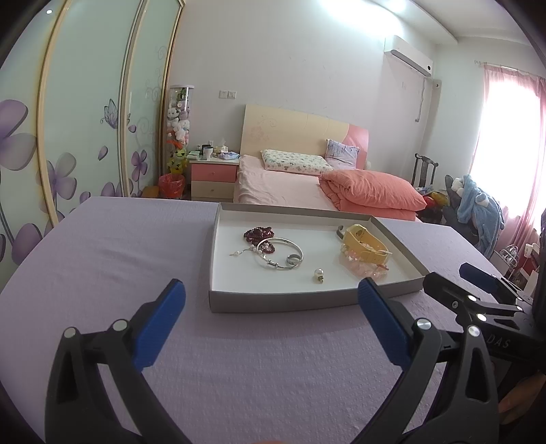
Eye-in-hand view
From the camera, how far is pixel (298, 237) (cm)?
It's 36.0 centimeters away.

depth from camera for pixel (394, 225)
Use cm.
Looks like 49.1 centimeters.

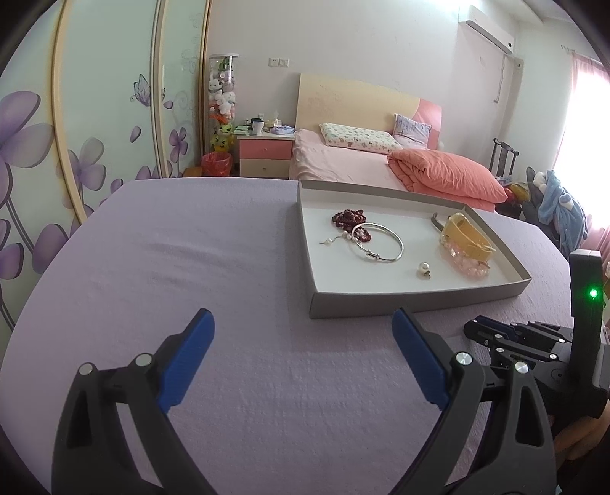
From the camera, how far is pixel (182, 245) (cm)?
It's 24.4 centimeters away.

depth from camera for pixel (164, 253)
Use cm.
Looks like 23.0 centimeters.

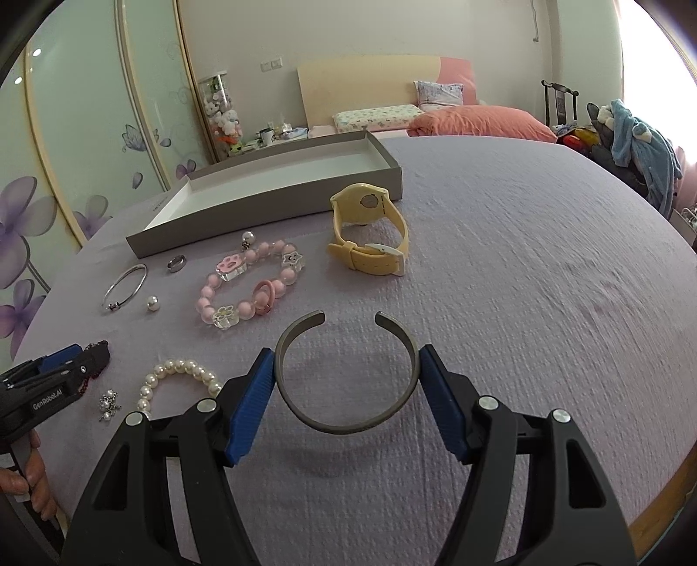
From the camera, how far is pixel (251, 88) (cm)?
It's 167.0 centimeters away.

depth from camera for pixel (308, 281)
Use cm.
Looks like 18.6 centimeters.

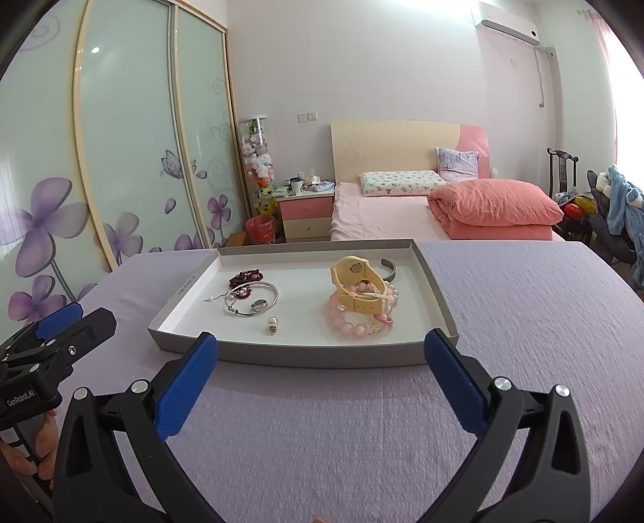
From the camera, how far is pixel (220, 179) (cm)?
It's 181.6 centimeters away.

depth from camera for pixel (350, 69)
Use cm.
Looks like 167.6 centimeters.

